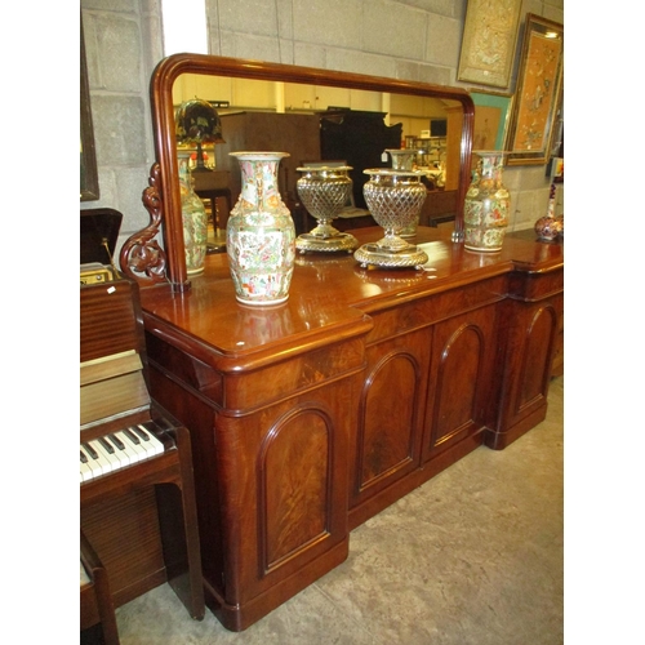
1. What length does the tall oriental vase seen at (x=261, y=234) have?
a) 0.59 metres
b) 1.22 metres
a
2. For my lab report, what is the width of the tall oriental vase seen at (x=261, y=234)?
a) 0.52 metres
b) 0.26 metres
b
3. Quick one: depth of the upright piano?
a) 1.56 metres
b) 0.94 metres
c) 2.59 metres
c
